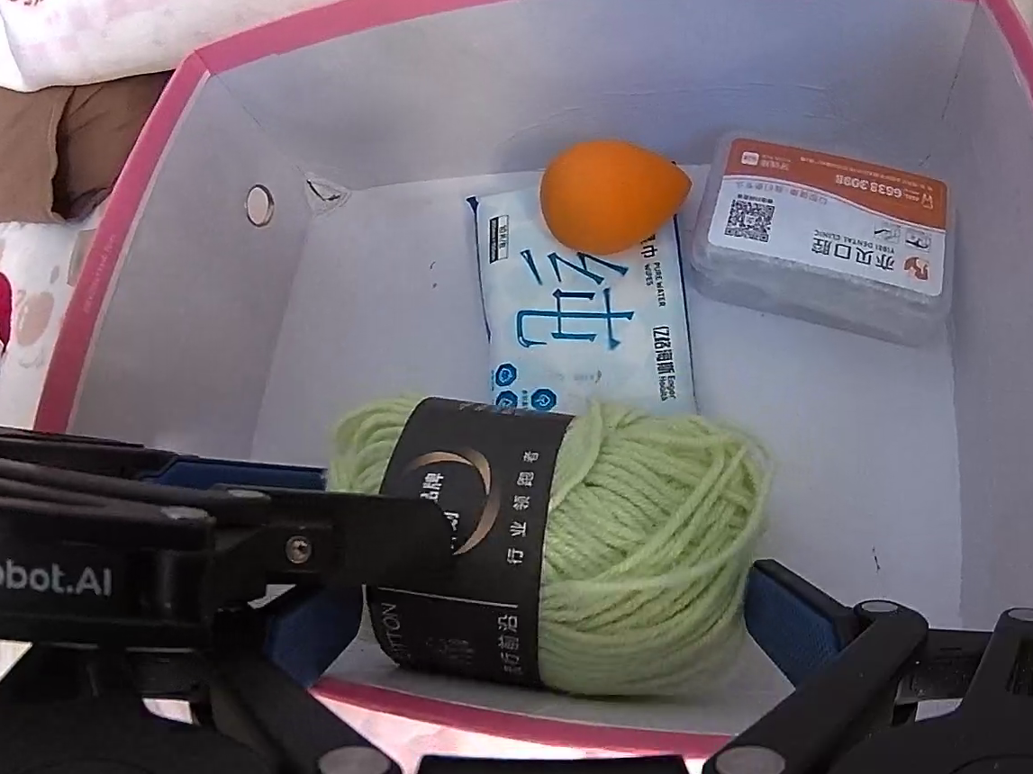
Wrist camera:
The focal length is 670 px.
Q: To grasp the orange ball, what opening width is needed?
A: 4.4cm, roughly.
